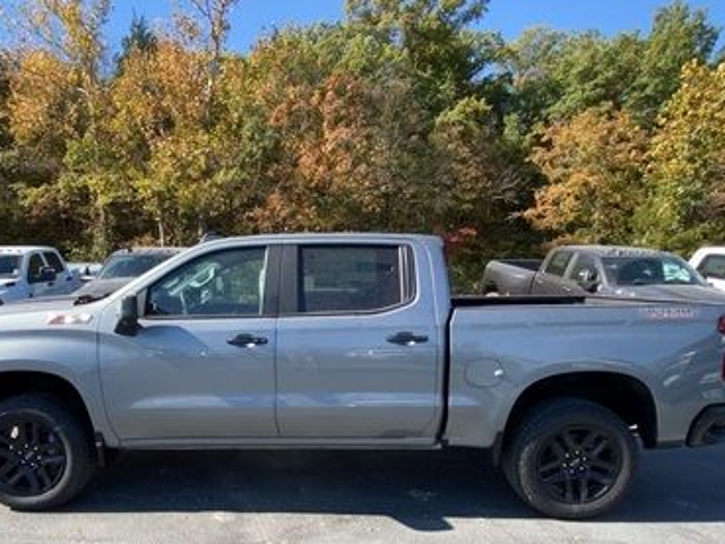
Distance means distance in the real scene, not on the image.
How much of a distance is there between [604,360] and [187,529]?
3.00 meters

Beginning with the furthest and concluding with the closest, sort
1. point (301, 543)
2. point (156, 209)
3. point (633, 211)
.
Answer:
point (633, 211), point (156, 209), point (301, 543)

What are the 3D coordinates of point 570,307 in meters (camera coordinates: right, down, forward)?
(1.38, 0.26, 3.97)

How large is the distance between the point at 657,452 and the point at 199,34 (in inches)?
603

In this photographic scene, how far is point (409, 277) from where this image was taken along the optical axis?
13.0 feet

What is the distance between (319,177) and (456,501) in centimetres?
1333

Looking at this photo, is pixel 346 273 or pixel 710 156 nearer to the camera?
pixel 346 273

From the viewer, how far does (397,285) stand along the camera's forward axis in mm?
3960

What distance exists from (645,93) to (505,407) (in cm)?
2553

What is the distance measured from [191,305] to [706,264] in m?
10.1

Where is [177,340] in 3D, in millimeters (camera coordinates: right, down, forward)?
(-1263, 466, 3626)

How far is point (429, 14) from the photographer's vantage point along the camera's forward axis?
2638cm

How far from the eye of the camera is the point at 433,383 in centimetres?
377

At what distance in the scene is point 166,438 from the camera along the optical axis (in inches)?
145

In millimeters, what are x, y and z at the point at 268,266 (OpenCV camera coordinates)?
(-677, -35, 3894)

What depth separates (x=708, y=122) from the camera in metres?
18.4

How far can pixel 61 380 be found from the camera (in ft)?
12.0

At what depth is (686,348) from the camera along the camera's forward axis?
3.99 metres

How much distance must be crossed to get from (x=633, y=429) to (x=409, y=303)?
1.93 meters

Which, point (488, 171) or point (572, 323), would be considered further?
point (488, 171)

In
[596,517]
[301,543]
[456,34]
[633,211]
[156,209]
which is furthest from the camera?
[456,34]

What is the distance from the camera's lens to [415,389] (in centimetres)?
377
